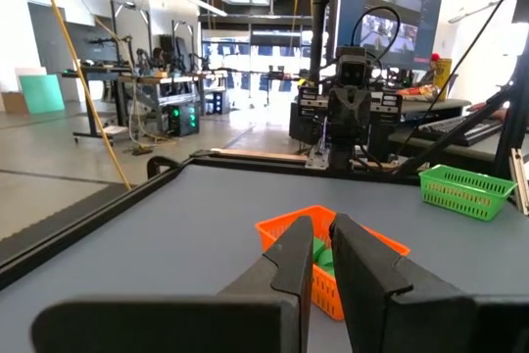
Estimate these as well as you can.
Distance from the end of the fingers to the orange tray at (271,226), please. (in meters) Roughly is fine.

0.30

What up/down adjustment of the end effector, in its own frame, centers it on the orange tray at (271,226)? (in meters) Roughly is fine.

down: 0.14

